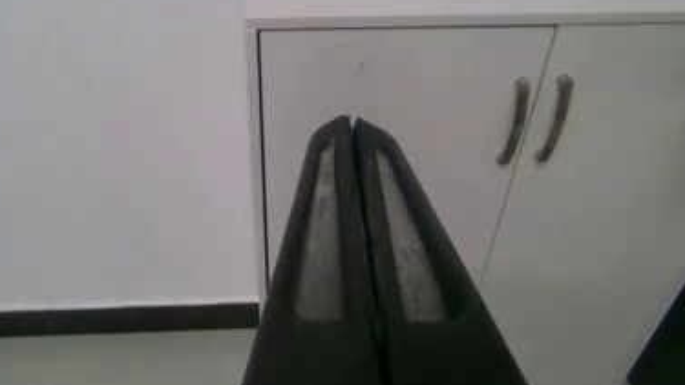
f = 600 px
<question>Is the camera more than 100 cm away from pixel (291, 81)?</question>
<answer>No.</answer>
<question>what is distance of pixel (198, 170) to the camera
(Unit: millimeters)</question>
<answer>~1002 mm.</answer>
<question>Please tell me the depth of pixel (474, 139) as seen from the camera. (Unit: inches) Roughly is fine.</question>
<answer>~25 in.</answer>
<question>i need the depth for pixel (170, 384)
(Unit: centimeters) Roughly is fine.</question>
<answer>~117 cm.</answer>
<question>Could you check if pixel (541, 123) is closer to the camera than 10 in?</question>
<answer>No.</answer>
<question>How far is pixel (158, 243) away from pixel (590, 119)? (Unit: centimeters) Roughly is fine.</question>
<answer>~78 cm.</answer>
